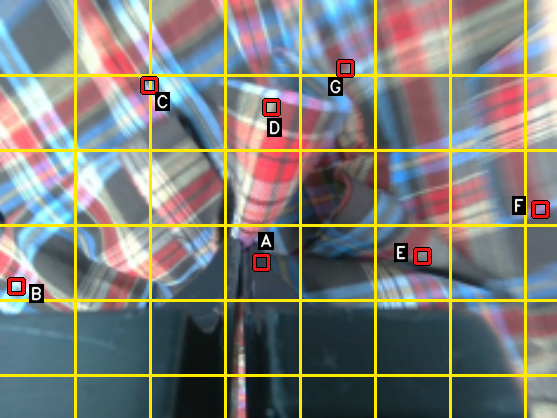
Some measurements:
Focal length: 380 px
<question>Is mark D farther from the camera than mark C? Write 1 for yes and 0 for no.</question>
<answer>0</answer>
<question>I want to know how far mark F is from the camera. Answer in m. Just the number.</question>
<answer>0.261</answer>
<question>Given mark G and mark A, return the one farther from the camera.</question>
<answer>mark G</answer>
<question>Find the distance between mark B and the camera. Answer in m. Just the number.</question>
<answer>0.312</answer>
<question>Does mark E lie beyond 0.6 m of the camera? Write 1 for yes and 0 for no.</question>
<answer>0</answer>
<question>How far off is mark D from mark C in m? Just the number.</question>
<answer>0.179</answer>
